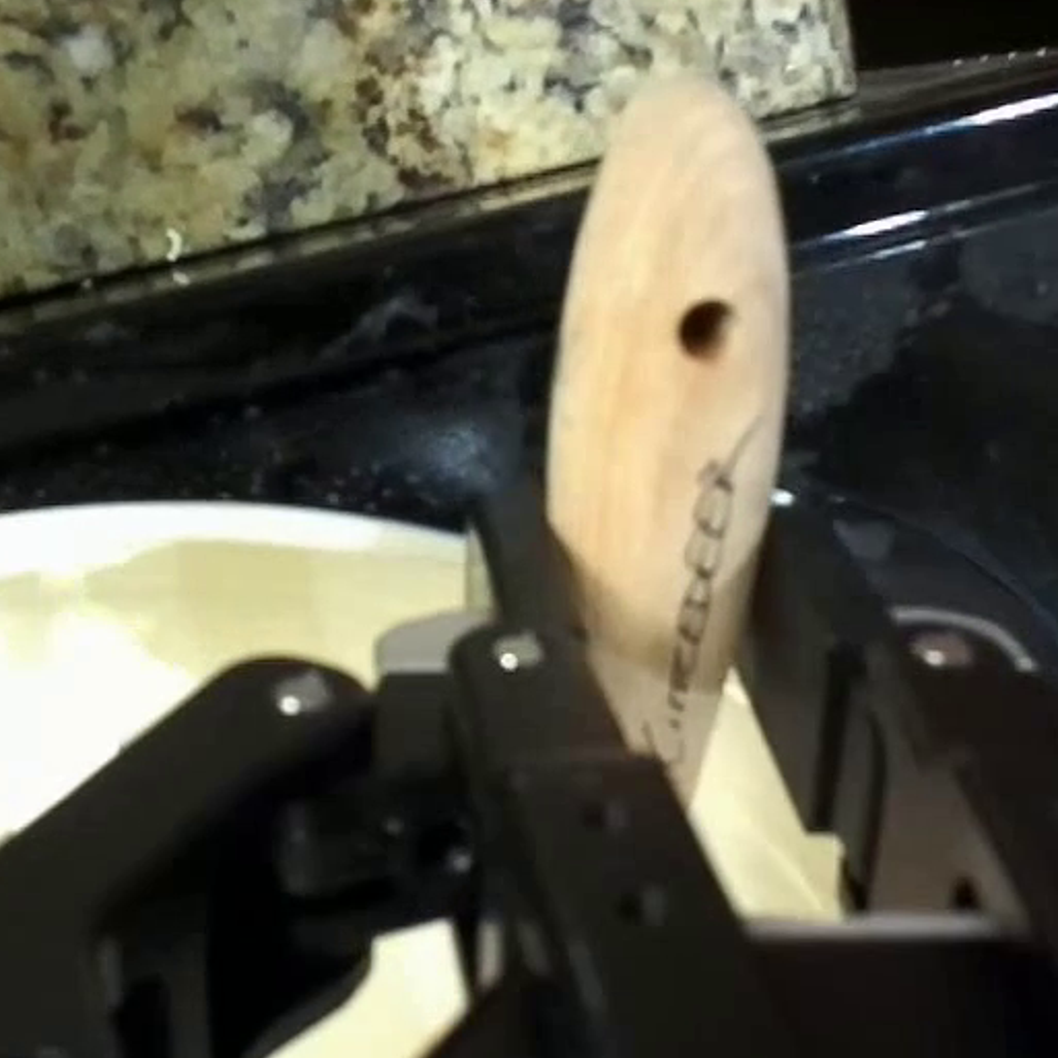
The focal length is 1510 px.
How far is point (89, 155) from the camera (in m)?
0.283
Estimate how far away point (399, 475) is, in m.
0.246
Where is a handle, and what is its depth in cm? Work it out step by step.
Position in the image: (677, 285)
Edges: (551, 421), (779, 446)
Apparent span = sqrt((779 - 551)^2 + (446 - 421)^2) = 229 px
Actual span ≈ 2.2 cm
Distance from the camera = focal length * actual span / apparent span = 1510 * 2.2 / 229 = 14.5 cm
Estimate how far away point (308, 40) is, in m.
0.284
